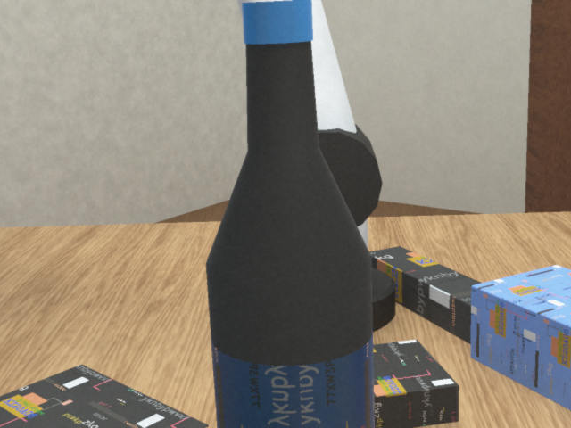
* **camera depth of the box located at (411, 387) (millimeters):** 588
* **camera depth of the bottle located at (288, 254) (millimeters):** 343
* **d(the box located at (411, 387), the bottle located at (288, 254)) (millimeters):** 282
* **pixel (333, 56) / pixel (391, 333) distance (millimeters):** 258
